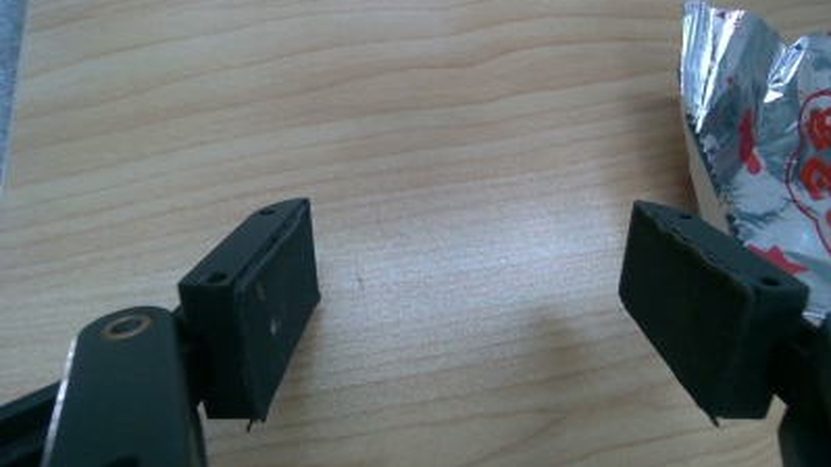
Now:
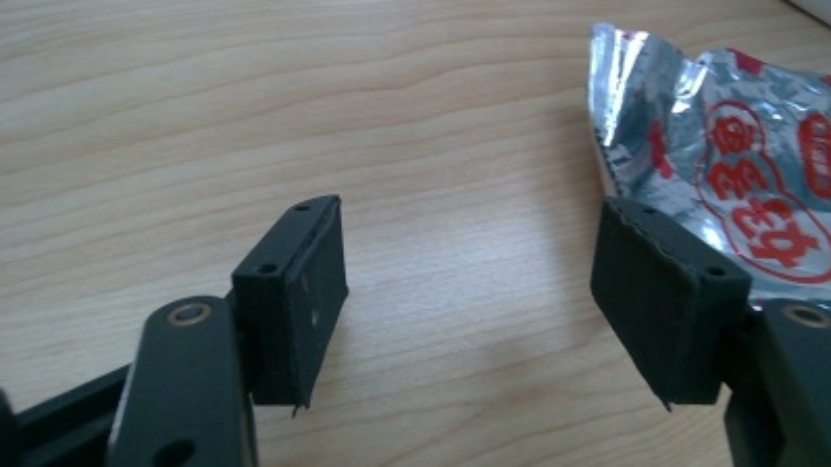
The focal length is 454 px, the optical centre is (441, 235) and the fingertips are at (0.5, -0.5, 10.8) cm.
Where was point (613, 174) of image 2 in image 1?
[709, 165]
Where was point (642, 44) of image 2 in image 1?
[737, 24]
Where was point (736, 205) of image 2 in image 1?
out of view
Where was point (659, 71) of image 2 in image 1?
[753, 55]
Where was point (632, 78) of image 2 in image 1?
[725, 61]
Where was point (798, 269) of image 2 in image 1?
out of view
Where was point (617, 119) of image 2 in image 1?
[707, 107]
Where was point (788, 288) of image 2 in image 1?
out of view
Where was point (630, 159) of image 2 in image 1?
[718, 151]
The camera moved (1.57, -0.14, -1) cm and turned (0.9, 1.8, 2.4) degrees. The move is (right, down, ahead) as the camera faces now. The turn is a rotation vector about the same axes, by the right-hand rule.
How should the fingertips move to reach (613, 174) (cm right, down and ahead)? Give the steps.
Same point in image 1: (709, 165)
Lens distortion: small
Without the rotation = (709, 165) rotated by (-0.9, -1.8, -2.4) degrees = (687, 163)
Disparity in x = 687 − 613 = 74 px
Pixels from centre = 687 − 441 = 246 px
Depth = (focal length × move right − pixels from centre × move ahead) / disparity = (454 × 1.57 − 246 × (-1)) / 74 = (712.78 − (-246)) / 74 = 958.78 / 74 = 13.0 cm
Right of the camera = (x − centre x) × depth / focal length = (613 − 441) × 13.0 / 454 = 4.9 cm
Down from the camera = (y − centre y) × depth / focal length = (174 − 235) × 13.0 / 454 = -1.7 cm
Offset = (right, down, depth) − fingertips = (4.9, -1.7, 13.0) − (0.5, -0.5, 10.8) = (4.4, -1.2, 2.2) cm
Between the fingers? no
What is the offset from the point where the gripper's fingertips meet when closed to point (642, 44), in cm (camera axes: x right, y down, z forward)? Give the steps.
Same point in image 1: (737, 24)
Lens distortion: small
Without the rotation = (737, 24) rotated by (-0.9, -1.8, -2.4) degrees = (706, 25)
Disparity in x = 706 − 642 = 64 px
Pixels from centre = 706 − 441 = 265 px
Depth = (focal length × move right − pixels from centre × move ahead) / disparity = (454 × 1.57 − 265 × (-1)) / 64 = (712.78 − (-265)) / 64 = 977.78 / 64 = 15.3 cm
Right of the camera = (x − centre x) × depth / focal length = (642 − 441) × 15.3 / 454 = 6.8 cm
Down from the camera = (y − centre y) × depth / focal length = (44 − 235) × 15.3 / 454 = -6.4 cm
Offset = (right, down, depth) − fingertips = (6.8, -6.4, 15.3) − (0.5, -0.5, 10.8) = (6.3, -5.9, 4.5) cm
Between the fingers? no
